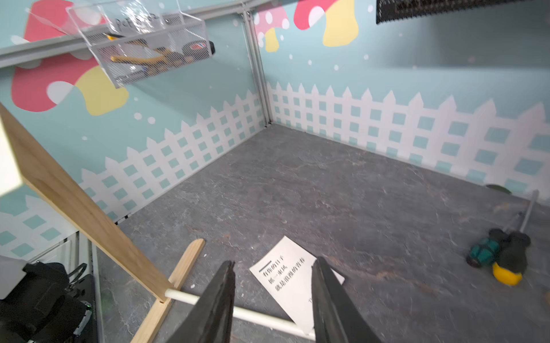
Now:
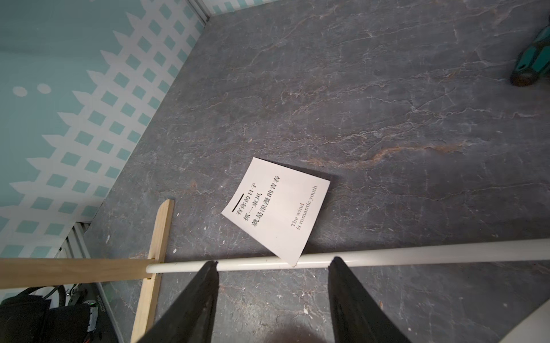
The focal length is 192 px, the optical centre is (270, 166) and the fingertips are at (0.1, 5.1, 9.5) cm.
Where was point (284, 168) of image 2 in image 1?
[309, 254]
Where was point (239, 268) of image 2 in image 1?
[254, 321]
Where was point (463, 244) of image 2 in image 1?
out of view
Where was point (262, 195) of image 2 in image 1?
[287, 268]
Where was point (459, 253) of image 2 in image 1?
out of view
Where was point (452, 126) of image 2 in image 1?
[430, 274]
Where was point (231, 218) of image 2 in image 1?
[257, 276]
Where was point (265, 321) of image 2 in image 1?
out of view
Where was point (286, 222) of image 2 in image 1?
[304, 297]
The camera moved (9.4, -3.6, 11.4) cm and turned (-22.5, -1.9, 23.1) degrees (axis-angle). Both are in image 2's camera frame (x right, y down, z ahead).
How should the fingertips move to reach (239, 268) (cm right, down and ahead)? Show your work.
In image 1: (254, 321)
Lens distortion: small
Corrected for the turn = (254, 321) rotated by (22.5, 1.9, -23.1) degrees = (300, 218)
Shift in x = 300 - 239 = 61 px
Pixels from centre = 300 - 270 = 30 px
Depth = (focal length × move right - pixels from centre × move ahead) / shift = (192 × 9.4 - 30 × 11.4) / 61 = (1804.8 - 342) / 61 = 1462.8 / 61 = 24.0 cm
Right of the camera ≈ -3.9 cm
Down from the camera ≈ 11.9 cm
Offset = (right, down, depth) - fingertips = (-3.9, 11.9, 24.0) - (0.1, 5.1, 9.5) = (-4.0, 6.8, 14.5) cm
Between the fingers? no
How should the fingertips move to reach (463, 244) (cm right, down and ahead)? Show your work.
In image 1: out of view, so can't triangulate
Depth ≈ 16.1 cm
Right of the camera ≈ 16.2 cm
Down from the camera ≈ 6.1 cm
Offset = (right, down, depth) - fingertips = (16.2, 6.1, 16.1) - (0.1, 5.1, 9.5) = (16.1, 1.0, 6.6) cm
Between the fingers? no
